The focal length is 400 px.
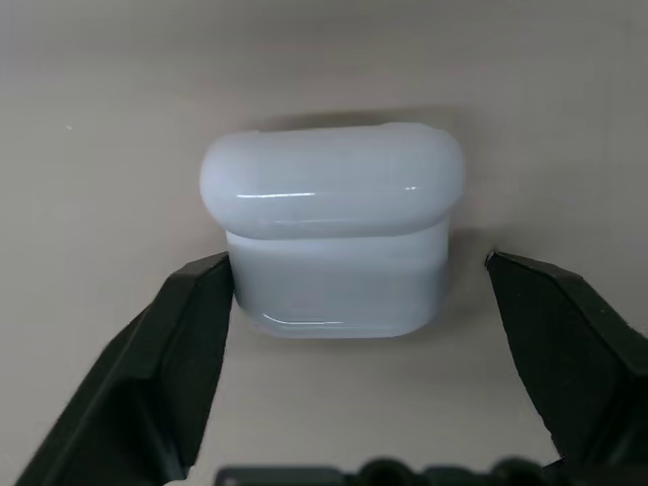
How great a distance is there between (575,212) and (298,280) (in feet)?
0.224

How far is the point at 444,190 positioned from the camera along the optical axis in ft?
0.248

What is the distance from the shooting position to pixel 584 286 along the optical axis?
7.3 cm

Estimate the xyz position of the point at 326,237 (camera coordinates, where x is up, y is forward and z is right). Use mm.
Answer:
(1, 82, 0)

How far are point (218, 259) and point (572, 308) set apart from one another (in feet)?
0.236

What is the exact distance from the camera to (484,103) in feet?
0.291

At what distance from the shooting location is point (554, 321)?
0.074m

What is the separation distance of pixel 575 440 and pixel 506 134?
2.50 inches

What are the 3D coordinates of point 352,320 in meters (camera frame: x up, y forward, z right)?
(-0.017, 0.091, 0.007)

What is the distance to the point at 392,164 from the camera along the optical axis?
0.075 m

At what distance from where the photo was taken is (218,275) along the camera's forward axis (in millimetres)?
87

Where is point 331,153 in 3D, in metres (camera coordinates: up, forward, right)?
(0.017, 0.077, 0.001)

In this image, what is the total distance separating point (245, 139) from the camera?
0.265 ft

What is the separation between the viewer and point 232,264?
0.092m

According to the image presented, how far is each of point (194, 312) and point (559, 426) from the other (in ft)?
0.229

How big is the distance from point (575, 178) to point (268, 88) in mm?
74

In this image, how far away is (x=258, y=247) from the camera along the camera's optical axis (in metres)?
0.085

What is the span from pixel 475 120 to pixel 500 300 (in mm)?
42
